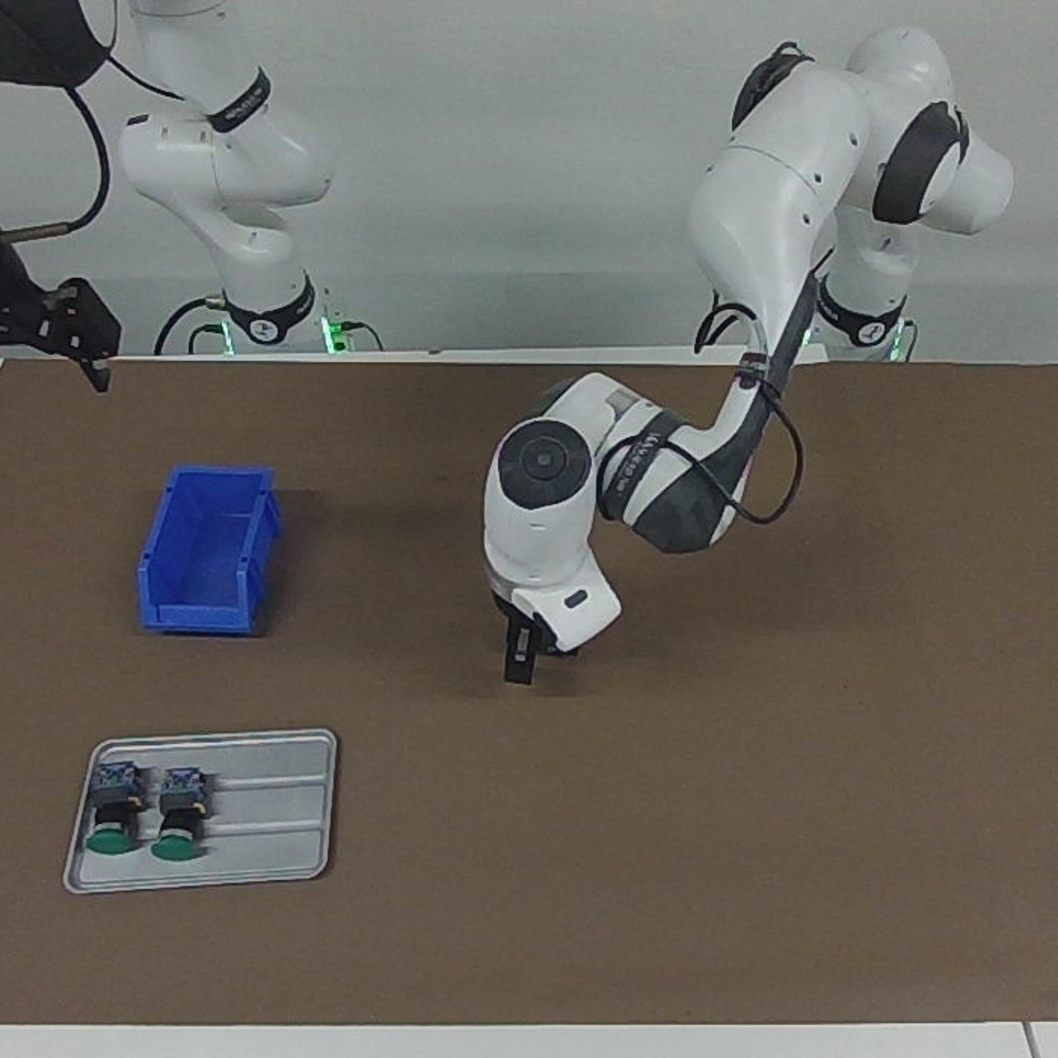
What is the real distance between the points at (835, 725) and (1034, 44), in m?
1.288
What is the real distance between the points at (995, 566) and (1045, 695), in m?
0.161
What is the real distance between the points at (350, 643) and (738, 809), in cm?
43.3
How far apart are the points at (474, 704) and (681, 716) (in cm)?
21.2
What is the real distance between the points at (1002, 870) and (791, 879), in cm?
19.7
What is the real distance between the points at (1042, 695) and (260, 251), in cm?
106.3
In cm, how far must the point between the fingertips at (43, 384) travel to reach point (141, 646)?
34.7
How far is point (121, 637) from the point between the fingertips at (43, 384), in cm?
35.0
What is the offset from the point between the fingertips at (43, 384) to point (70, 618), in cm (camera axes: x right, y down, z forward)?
-12.3, 20.5, 27.2
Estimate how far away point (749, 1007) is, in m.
0.790
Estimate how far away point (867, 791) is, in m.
0.904
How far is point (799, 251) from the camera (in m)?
0.751
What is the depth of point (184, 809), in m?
0.863
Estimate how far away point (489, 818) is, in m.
0.881
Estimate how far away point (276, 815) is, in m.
0.877
